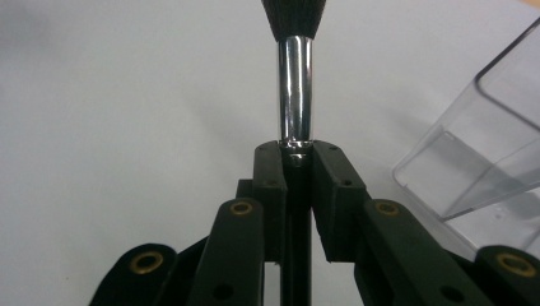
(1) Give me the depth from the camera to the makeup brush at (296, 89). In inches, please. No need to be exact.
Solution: ~3 in.
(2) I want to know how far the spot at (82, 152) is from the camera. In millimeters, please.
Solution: ~226 mm.
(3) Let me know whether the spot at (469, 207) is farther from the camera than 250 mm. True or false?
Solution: False.
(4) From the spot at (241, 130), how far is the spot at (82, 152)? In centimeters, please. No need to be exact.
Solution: ~13 cm.
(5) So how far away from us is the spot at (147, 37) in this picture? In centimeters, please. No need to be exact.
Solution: ~27 cm.
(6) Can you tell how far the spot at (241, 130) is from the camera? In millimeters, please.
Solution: ~221 mm.
